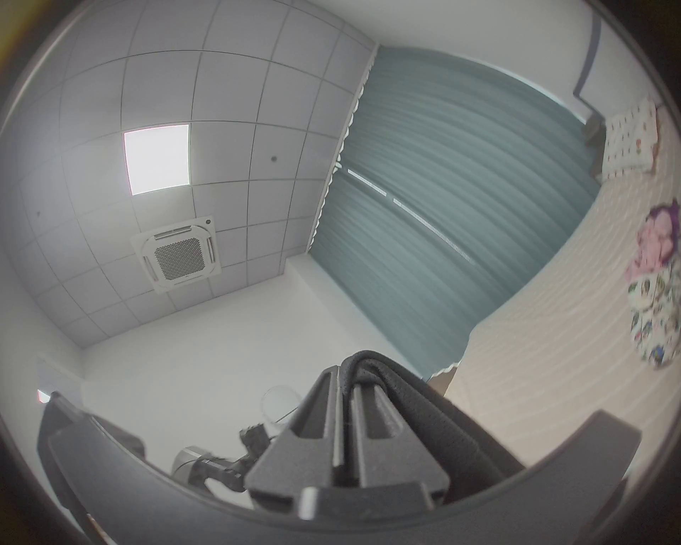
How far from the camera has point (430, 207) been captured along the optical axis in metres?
1.69

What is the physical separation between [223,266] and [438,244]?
2.73m

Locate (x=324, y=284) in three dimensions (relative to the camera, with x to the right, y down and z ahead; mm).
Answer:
(-260, 185, 3028)

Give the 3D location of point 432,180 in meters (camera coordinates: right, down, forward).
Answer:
(0.915, -0.905, 1.574)

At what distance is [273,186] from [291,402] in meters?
2.68

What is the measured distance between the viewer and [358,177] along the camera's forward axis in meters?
2.17

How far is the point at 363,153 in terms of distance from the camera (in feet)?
6.56

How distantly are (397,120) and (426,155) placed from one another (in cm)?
52.4

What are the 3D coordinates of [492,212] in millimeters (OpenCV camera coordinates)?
(1343, -536, 1285)

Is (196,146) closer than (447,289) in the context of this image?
Yes

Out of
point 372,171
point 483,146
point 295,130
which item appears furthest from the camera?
point 372,171

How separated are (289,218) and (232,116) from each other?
1533mm

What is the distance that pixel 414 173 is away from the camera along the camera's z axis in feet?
5.51

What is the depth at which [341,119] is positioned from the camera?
1.88m

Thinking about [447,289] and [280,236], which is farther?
[280,236]

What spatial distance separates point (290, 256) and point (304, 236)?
1.417ft

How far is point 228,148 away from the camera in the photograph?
136.8 cm

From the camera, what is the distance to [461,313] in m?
1.76

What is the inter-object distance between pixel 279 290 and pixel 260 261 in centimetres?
60.9

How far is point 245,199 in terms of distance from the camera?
6.220 ft

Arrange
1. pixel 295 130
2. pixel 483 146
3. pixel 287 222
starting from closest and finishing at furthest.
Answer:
pixel 483 146 < pixel 295 130 < pixel 287 222

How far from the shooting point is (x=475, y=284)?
158.0 centimetres

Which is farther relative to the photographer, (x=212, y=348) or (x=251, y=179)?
(x=212, y=348)
